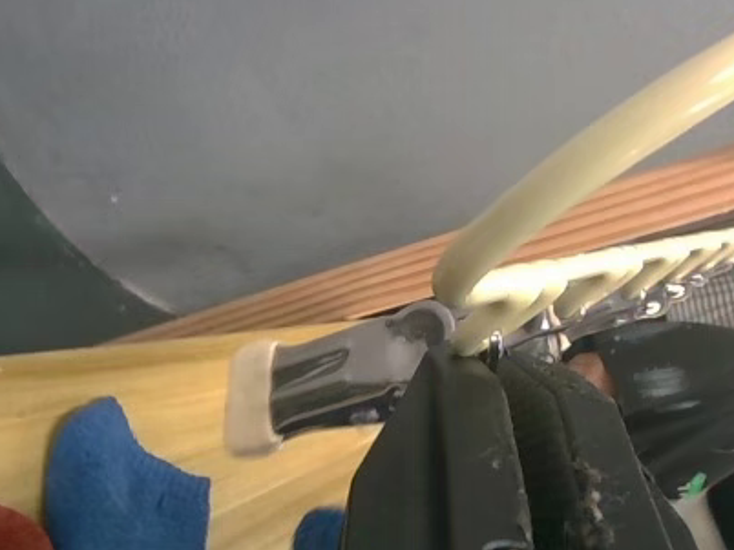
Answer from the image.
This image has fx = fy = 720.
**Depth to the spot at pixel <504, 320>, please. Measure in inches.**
3.6

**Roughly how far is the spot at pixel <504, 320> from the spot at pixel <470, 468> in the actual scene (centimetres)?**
3.0

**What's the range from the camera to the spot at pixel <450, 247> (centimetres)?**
8.5

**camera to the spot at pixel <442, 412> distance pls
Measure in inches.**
2.9

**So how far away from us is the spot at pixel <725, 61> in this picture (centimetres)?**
6.7

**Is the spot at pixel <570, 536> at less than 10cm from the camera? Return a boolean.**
true

